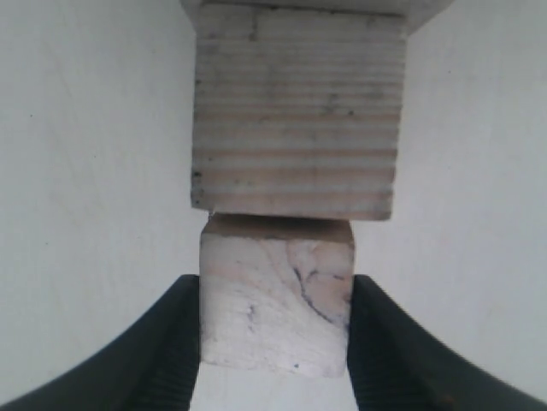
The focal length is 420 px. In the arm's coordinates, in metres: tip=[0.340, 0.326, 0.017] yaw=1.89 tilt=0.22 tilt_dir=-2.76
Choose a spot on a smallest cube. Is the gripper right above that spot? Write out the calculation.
Smallest cube: at (276, 308)
Going straight down, the gripper lands at: (270, 301)
Gap right in the picture ≈ 0.001 m
Gap up in the picture ≈ 0.009 m
Picture right, in the arm's axes = (cos(yaw), sin(yaw)) = (cos(1.89), sin(1.89)) = (-0.314, 0.949)
Picture up, in the arm's axes = (-sin(yaw), cos(yaw)) = (-0.949, -0.314)
Move = gap right · picture right + gap up · picture up = 0.001 · (-0.314, 0.949) + 0.009 · (-0.949, -0.314) = (-0.009, -0.002) m
New position = tip + move = (0.340, 0.326) + (-0.009, -0.002) = (0.331, 0.324) m
Distance to move = √((-0.009)² + (-0.002)²) = 0.009 m
Lined up (within 0.02 m)? 0.009 < 0.02, so yes
